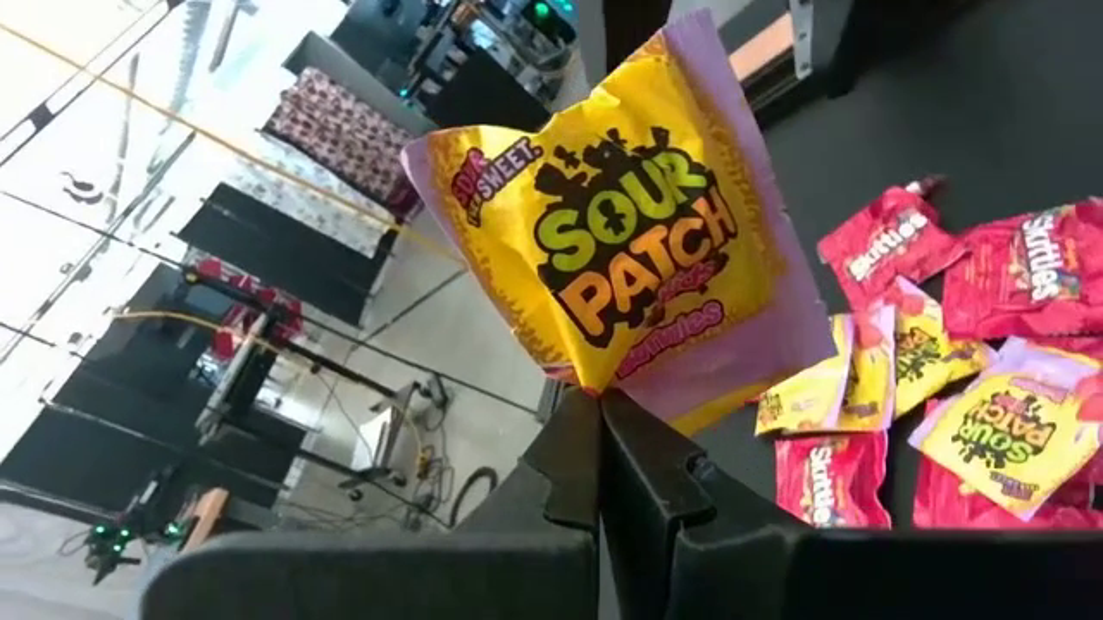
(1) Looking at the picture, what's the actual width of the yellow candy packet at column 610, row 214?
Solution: 6 centimetres
